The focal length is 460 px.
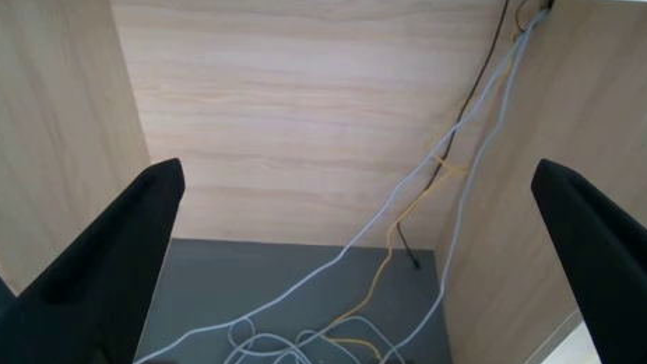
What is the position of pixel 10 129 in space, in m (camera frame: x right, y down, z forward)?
(-0.377, -0.063, 0.572)

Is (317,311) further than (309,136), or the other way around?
(317,311)

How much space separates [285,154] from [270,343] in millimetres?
434

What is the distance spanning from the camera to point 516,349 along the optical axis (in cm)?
79.2

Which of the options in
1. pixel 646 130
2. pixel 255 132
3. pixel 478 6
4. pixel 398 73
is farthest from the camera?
pixel 255 132

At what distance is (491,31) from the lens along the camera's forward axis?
2.743 ft

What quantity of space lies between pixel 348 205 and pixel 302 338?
0.33 meters

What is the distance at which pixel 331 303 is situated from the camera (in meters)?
1.15

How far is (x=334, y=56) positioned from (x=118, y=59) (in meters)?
0.39

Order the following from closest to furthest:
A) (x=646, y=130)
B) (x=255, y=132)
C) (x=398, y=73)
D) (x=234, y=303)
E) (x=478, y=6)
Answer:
1. (x=646, y=130)
2. (x=478, y=6)
3. (x=398, y=73)
4. (x=255, y=132)
5. (x=234, y=303)

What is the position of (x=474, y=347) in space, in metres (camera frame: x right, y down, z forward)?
(0.314, 0.345, 0.967)

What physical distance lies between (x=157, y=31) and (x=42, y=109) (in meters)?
0.29

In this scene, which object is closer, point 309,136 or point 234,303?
point 309,136

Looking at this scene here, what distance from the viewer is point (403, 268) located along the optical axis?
1.22 meters

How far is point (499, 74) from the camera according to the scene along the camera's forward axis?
0.87 m

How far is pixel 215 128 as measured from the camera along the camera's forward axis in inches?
39.36

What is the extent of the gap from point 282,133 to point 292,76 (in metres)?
0.14

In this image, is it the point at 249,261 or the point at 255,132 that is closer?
the point at 255,132

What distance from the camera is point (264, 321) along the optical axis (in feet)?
3.65

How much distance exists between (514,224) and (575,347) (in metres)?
0.23

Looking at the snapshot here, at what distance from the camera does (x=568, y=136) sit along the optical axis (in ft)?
2.25

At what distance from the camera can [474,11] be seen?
32.11 inches

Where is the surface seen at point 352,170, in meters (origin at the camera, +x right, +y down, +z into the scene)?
(0.068, -0.025, 1.076)
